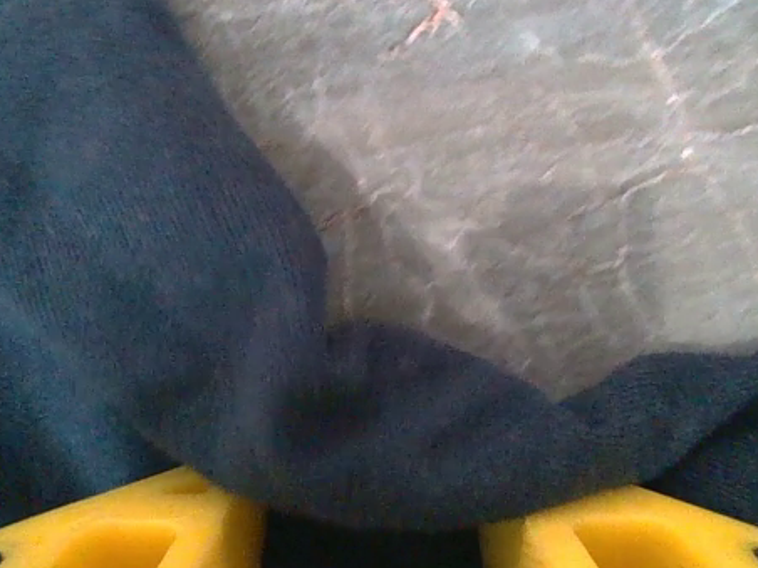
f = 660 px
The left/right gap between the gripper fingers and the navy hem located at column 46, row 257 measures 4.5 centimetres to the left.
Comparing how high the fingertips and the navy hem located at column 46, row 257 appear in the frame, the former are lower.
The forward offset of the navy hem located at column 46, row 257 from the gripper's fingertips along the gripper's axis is 1.0 centimetres.
